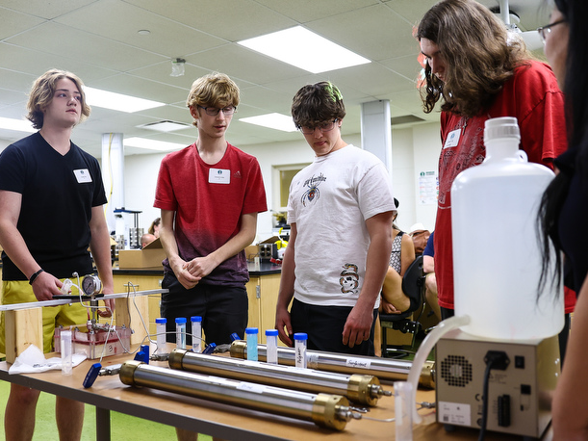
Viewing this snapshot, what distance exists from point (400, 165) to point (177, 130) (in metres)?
3.35

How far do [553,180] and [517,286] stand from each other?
184 millimetres

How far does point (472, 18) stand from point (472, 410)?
0.78 metres

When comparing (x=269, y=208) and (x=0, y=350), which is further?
(x=269, y=208)

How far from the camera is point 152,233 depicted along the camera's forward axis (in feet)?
20.0

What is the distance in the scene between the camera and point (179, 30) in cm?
408

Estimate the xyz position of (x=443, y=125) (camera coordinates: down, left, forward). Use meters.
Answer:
(-0.24, -0.37, 1.32)

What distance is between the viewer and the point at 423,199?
25.6 feet

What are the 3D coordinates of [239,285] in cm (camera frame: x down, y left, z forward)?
(21, 18, 174)

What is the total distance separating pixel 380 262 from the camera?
1465 millimetres

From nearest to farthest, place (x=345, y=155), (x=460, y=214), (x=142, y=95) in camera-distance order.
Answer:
(x=460, y=214)
(x=345, y=155)
(x=142, y=95)

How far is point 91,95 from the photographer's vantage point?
581 cm

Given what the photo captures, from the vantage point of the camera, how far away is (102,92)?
5748mm

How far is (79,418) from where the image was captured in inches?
67.3

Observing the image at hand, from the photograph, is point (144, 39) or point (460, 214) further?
point (144, 39)

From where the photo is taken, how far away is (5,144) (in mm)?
8144

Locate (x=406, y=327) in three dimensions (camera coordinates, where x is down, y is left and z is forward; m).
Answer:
(0.75, -0.78, 3.69)

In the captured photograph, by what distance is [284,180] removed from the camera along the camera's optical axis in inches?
359

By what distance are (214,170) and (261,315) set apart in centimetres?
153

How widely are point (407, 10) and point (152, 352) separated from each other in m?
3.34

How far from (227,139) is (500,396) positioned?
777cm

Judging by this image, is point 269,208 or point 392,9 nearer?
point 392,9

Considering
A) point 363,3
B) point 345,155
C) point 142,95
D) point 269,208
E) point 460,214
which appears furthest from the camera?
point 269,208
